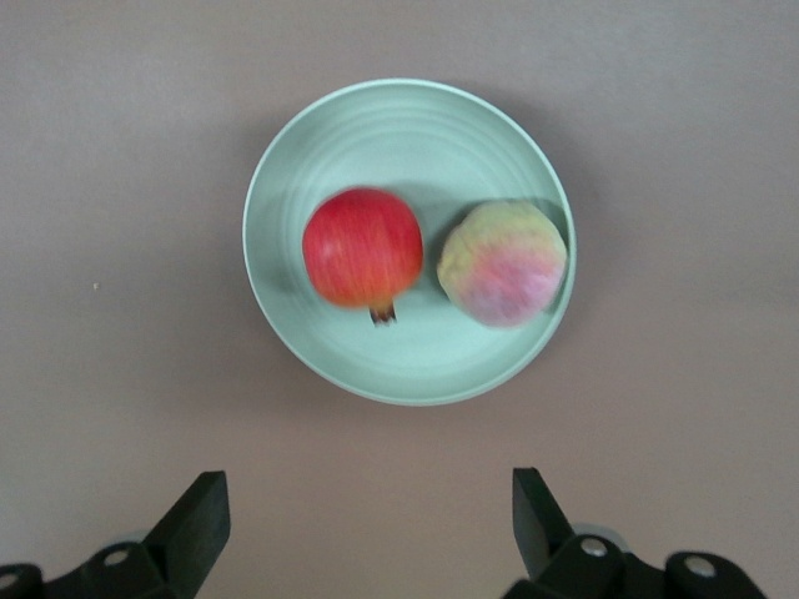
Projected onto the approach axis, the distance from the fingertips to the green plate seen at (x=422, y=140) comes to 6.5 inches.
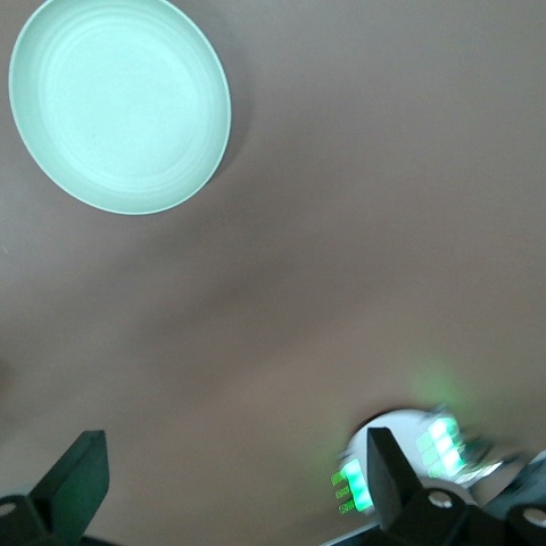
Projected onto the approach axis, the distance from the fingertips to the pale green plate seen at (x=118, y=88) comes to 12.8 inches.
